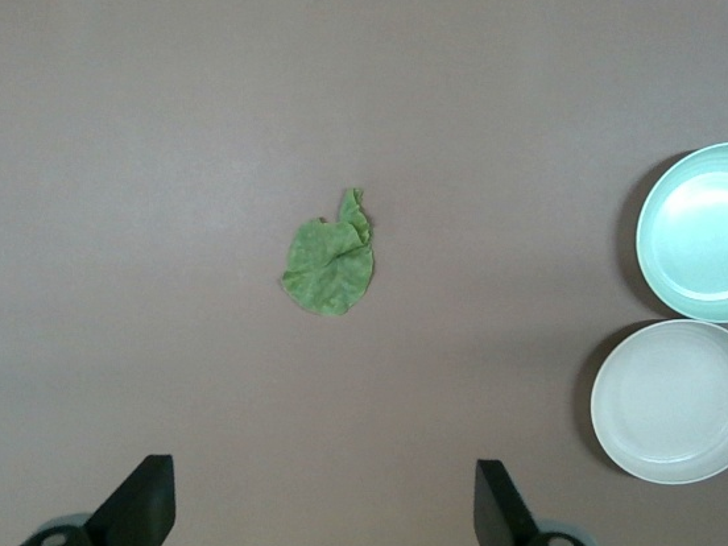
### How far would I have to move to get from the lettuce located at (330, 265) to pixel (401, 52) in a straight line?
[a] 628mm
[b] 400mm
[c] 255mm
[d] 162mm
c

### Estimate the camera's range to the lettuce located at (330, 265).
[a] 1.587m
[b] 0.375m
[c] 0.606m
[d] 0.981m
c

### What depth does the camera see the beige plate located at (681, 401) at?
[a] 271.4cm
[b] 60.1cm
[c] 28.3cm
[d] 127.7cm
b

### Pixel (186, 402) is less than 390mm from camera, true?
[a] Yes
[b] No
b

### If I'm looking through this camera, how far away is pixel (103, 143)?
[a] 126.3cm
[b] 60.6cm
b

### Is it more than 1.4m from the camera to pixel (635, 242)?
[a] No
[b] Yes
a

